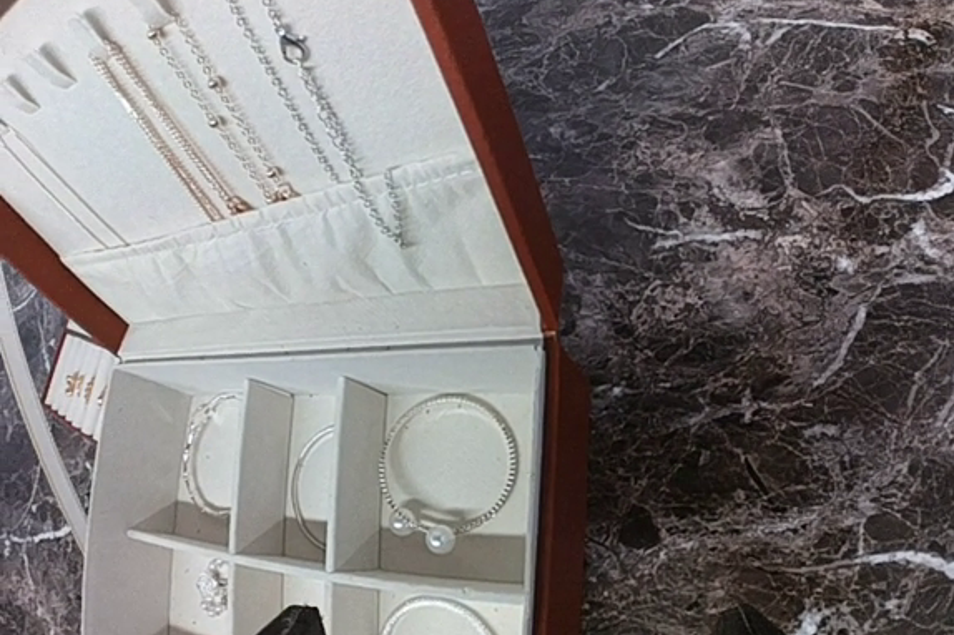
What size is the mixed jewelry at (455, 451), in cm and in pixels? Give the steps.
Actual size ≈ 6.0 cm
Endpoints: (415, 532), (480, 401)
Apparent size = √((480 − 415)² + (532 − 401)²) = 146 px
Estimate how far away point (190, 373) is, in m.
0.238
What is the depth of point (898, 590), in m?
0.169
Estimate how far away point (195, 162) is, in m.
0.154
